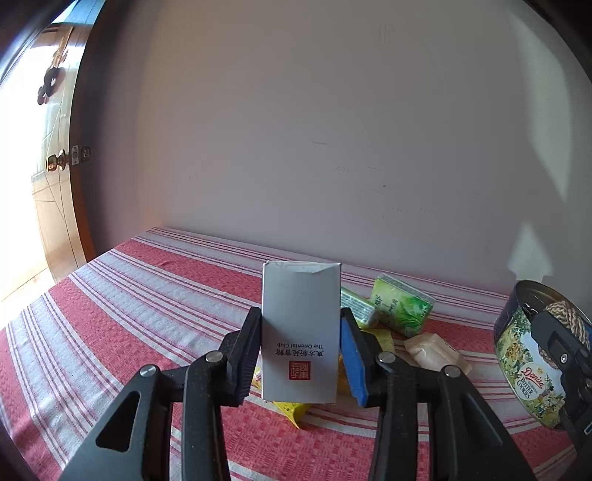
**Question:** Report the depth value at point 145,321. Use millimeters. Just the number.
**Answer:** 208

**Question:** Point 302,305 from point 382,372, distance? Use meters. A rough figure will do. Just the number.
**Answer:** 0.05

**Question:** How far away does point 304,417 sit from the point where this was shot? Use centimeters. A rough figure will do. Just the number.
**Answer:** 14

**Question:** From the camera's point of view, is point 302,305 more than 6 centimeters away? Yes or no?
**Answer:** yes

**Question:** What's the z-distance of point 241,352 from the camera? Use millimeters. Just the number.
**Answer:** 83

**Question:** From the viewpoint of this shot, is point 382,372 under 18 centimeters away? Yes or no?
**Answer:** yes

